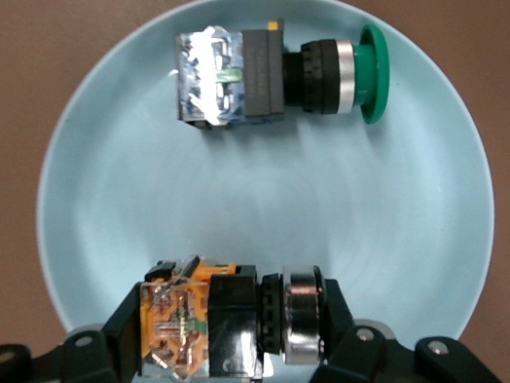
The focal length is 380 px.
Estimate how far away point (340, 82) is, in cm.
13.9
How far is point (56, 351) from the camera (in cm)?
11.3
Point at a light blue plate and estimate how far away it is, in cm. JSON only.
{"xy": [384, 203], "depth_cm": 16.8}
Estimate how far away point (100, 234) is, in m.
0.167
